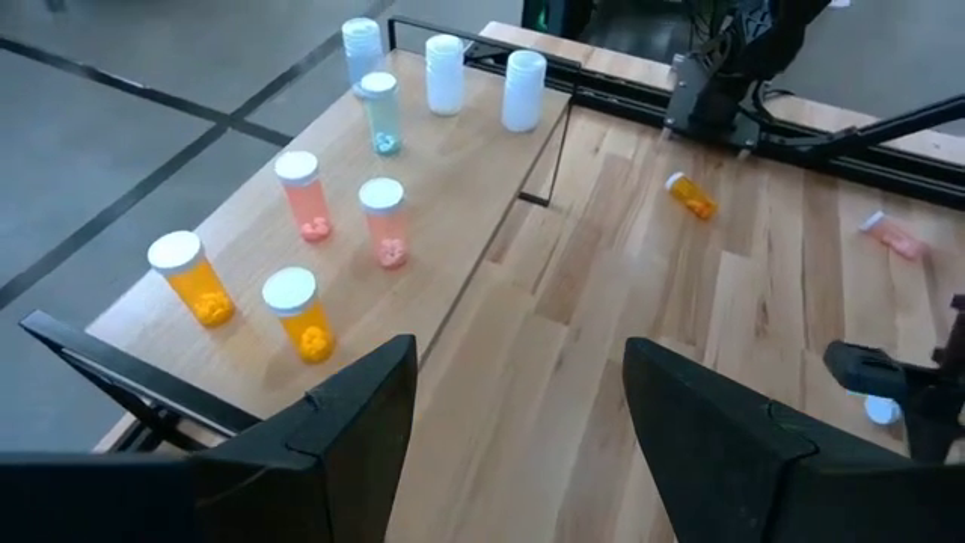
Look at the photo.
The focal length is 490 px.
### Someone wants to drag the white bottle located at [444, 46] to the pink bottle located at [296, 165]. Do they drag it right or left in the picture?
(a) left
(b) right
a

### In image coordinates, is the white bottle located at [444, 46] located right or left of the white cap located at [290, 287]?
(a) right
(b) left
a

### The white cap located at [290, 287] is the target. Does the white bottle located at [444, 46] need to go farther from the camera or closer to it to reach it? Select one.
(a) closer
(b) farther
a

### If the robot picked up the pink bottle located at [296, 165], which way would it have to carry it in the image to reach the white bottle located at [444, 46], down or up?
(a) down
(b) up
b

